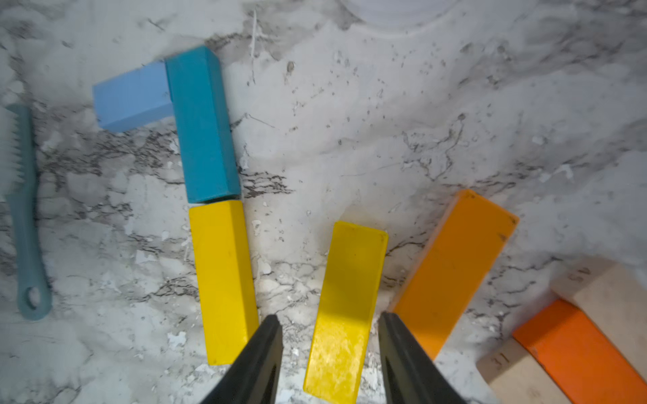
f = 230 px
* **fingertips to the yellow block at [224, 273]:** 8 cm.
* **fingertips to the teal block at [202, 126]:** 13 cm.
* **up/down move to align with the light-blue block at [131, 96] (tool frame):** 8 cm up.
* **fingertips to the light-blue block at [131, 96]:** 18 cm.
